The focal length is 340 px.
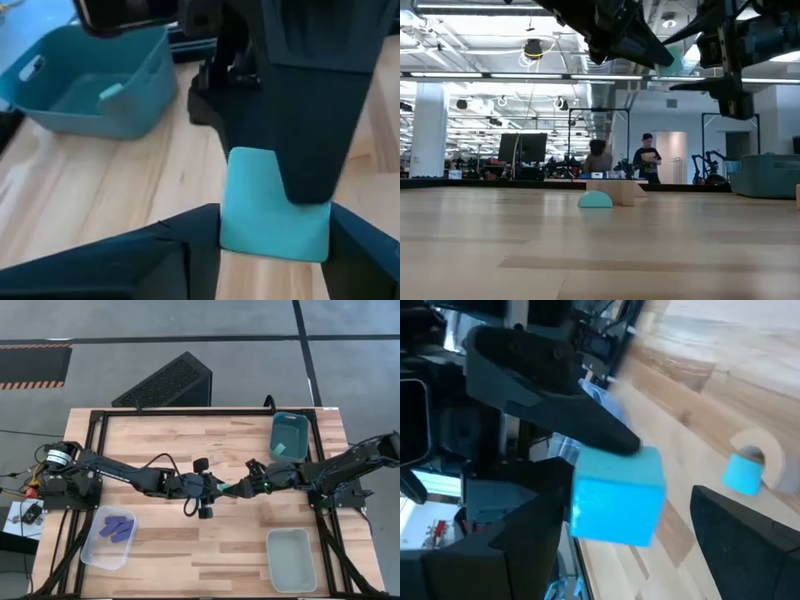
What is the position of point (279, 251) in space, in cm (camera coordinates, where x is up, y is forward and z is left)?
(-2.7, 8.7, -2.1)

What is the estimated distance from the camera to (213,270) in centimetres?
8.8

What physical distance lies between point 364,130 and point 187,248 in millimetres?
313

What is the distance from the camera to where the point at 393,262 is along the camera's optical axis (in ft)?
0.202

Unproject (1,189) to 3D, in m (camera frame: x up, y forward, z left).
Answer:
(-0.048, 0.434, 0.239)

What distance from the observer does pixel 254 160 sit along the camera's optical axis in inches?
3.69

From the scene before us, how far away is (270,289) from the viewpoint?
259 millimetres

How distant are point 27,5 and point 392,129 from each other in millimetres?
3688

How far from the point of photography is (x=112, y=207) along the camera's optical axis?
36.3 cm

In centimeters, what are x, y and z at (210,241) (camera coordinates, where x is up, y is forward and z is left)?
(-2.3, 8.3, -0.3)

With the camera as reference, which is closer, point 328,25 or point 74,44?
point 328,25

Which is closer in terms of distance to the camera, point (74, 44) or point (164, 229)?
point (164, 229)

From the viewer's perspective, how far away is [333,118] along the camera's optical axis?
8.3 cm

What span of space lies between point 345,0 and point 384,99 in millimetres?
308

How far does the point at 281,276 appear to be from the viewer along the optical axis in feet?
0.864

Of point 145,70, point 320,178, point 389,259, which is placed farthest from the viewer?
point 145,70

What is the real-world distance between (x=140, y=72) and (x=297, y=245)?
31.4 centimetres

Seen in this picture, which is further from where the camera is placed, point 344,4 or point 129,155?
point 129,155

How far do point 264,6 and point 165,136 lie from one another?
331mm

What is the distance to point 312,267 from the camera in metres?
0.260

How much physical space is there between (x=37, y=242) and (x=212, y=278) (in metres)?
0.330

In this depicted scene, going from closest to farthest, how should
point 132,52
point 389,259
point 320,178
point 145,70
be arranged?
point 389,259, point 320,178, point 145,70, point 132,52

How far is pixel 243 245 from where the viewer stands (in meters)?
0.089
